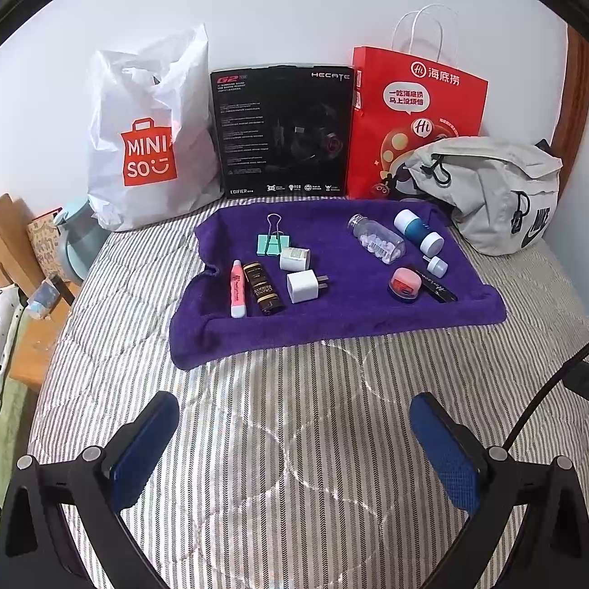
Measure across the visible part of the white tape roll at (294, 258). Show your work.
Actual size: about 3.6 cm
Edges: (279, 259), (310, 259)
Size in the image = 310 - 279 = 31 px
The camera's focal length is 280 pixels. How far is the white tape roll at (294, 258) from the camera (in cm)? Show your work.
Distance = focal length * actual size / size in the image = 280 * 3.6 / 31 = 32.5 cm
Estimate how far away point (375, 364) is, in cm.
26.9
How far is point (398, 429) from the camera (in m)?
0.23
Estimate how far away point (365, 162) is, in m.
0.39
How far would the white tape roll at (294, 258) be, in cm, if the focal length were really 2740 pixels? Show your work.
Distance = focal length * actual size / size in the image = 2740 * 3.6 / 31 = 318.2 cm
